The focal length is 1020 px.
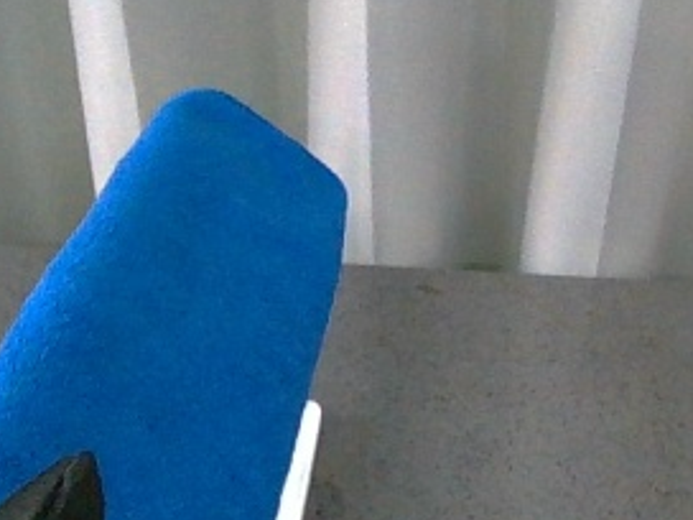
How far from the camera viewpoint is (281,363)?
0.374 meters

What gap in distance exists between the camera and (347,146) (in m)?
0.637

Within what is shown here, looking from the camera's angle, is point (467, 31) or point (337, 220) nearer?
point (337, 220)

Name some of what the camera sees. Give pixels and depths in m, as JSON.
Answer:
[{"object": "towel", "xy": [146, 424], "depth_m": 0.313}]

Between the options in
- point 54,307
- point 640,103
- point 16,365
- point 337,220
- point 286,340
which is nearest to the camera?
point 16,365

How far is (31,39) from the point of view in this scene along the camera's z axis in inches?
26.00

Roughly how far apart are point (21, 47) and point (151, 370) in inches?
15.88

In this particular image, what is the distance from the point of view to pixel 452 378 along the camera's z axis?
1.891 ft

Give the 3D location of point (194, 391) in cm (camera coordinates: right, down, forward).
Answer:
(-4.9, 4.3, 33.6)

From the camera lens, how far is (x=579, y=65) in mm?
597

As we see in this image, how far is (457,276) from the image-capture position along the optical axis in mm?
677

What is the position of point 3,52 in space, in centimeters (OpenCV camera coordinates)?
(-21.8, -13.3, 66.7)

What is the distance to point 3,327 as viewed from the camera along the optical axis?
2.023ft

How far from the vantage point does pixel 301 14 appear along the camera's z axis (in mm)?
618

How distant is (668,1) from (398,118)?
0.563ft

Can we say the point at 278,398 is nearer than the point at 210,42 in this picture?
Yes

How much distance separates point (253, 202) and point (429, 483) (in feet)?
0.555

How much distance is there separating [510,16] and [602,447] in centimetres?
26.2
